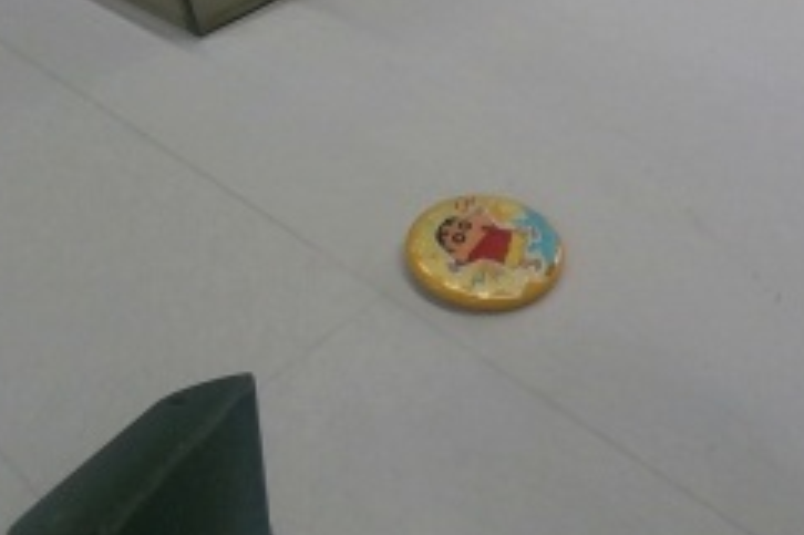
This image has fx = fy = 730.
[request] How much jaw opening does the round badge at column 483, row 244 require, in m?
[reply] My estimate is 0.043 metres.
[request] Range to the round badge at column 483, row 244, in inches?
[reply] I'd say 7.9 inches.
